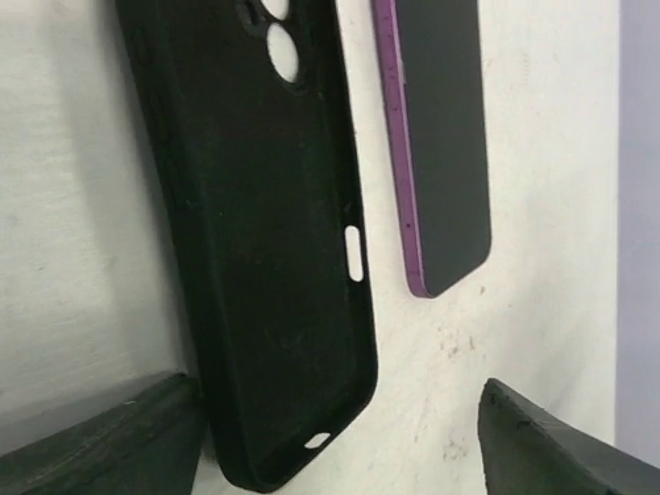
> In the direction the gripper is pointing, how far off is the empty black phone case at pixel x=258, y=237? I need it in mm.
39
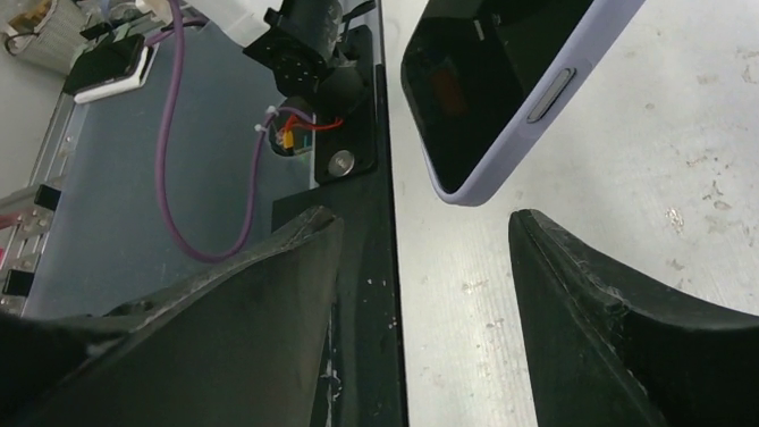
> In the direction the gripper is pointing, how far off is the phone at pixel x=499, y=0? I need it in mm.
43
